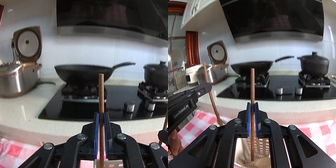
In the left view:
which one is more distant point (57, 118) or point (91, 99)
Farther: point (91, 99)
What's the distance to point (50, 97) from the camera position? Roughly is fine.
It's about 53 cm away.
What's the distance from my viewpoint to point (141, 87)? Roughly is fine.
I'd estimate 61 cm.
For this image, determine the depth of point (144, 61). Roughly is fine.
Around 79 cm.
